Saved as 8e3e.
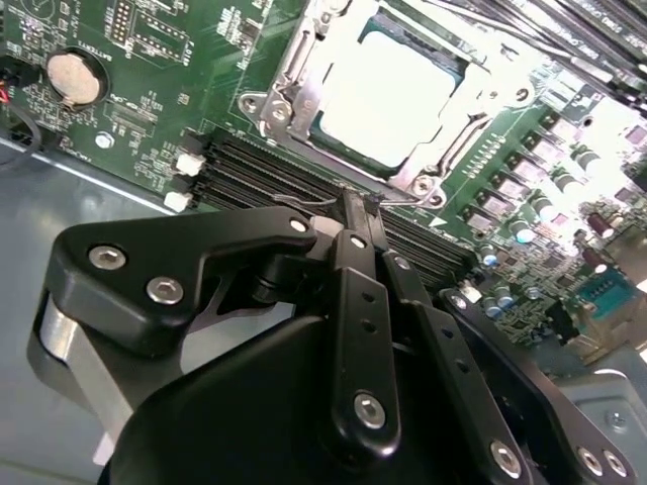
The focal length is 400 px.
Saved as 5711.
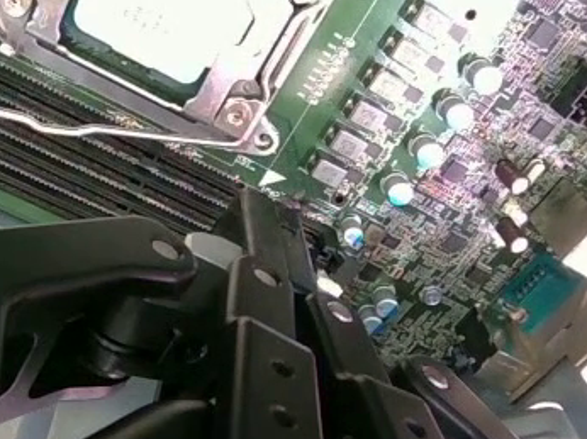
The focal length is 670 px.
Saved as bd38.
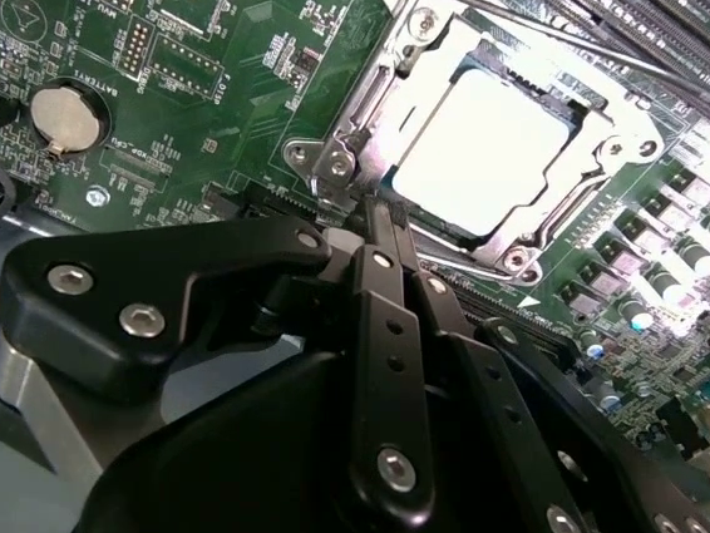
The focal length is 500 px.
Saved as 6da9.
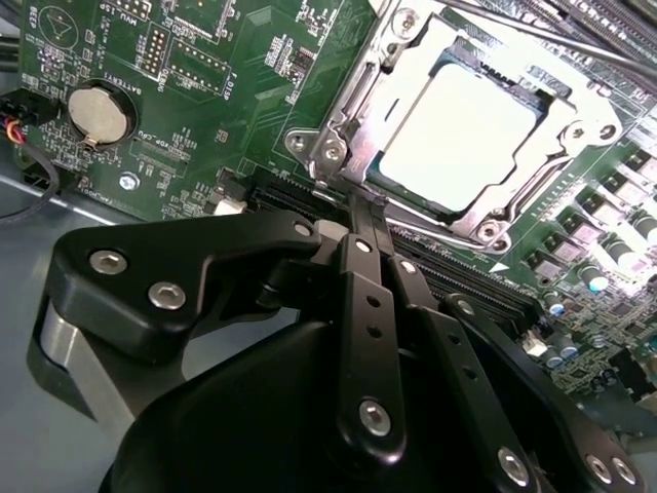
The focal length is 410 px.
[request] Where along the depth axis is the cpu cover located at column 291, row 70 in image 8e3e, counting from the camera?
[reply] In camera coordinates, the cpu cover located at column 291, row 70 in image 8e3e has a depth of 152 mm.
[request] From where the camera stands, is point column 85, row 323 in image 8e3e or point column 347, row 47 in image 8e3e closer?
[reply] Between point column 85, row 323 in image 8e3e and point column 347, row 47 in image 8e3e, the one more in the foreground is point column 85, row 323 in image 8e3e.
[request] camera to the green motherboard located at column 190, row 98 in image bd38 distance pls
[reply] The range from the camera to the green motherboard located at column 190, row 98 in image bd38 is 146 mm.
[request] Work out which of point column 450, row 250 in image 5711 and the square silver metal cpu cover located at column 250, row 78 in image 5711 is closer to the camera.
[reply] Of point column 450, row 250 in image 5711 and the square silver metal cpu cover located at column 250, row 78 in image 5711, nearest the camera position is the square silver metal cpu cover located at column 250, row 78 in image 5711.
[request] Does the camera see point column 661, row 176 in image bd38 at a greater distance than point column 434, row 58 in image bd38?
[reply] yes
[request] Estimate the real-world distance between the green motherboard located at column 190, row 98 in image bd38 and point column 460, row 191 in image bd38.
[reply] The green motherboard located at column 190, row 98 in image bd38 and point column 460, row 191 in image bd38 sit about 87 mm from each other.
